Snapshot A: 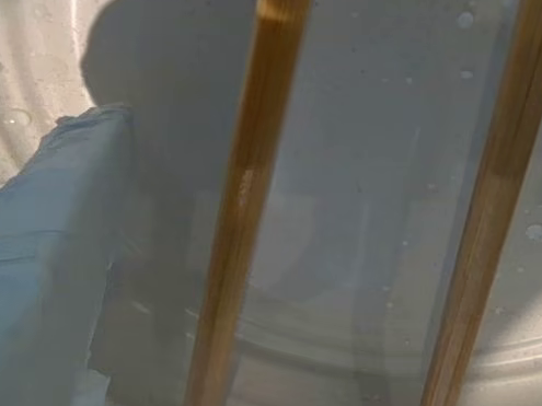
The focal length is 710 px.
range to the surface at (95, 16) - 5.2 inches
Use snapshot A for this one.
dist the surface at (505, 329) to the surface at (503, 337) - 0.1 inches
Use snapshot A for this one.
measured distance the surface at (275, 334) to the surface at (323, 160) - 2.0 inches
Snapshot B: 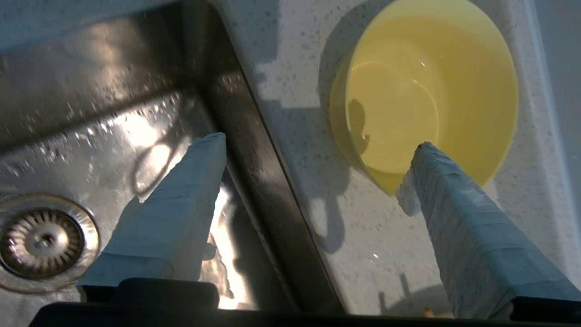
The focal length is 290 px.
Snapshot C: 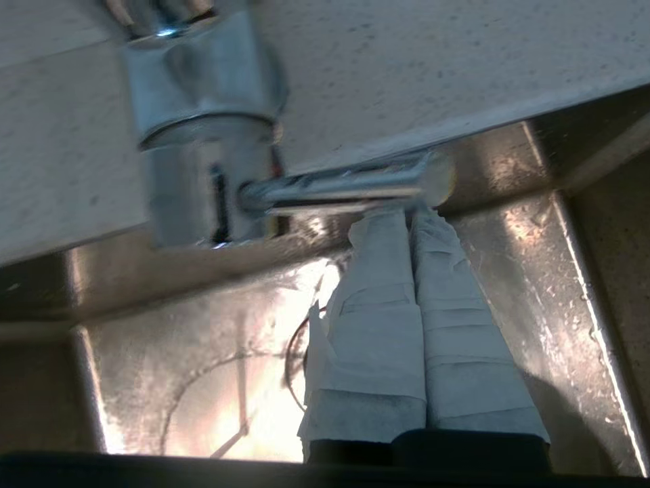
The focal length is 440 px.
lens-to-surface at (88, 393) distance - 16.6 inches
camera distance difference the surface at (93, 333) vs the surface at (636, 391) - 2.8 inches
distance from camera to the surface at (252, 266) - 15.8 inches
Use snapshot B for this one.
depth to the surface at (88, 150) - 14.0 inches
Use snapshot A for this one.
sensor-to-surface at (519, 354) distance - 6.8 inches
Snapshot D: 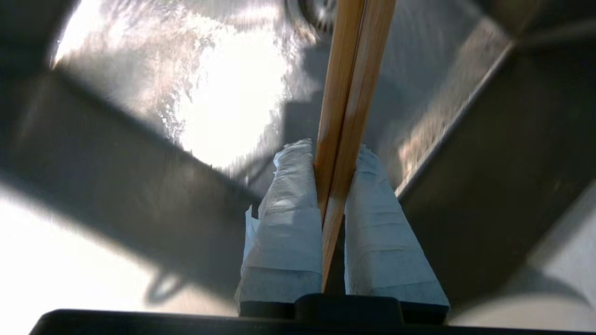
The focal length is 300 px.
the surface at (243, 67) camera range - 15.3 inches
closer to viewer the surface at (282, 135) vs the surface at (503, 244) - the surface at (503, 244)
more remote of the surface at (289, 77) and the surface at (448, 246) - the surface at (289, 77)
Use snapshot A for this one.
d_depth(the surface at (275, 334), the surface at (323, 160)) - 1.0 inches
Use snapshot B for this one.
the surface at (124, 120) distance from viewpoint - 14.4 inches
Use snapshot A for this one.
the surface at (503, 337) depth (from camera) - 6.7 inches
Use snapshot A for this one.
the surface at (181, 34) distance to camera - 5.2 inches
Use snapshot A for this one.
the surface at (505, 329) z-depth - 6.7 inches
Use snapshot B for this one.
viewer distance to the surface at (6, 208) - 13.1 inches
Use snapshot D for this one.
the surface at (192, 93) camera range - 15.3 inches
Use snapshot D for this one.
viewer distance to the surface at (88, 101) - 14.5 inches
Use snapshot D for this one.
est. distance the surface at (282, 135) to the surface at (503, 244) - 11.0 inches
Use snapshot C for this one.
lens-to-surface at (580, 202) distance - 14.9 inches
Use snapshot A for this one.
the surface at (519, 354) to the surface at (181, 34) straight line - 4.4 inches
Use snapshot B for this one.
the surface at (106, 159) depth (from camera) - 14.2 inches
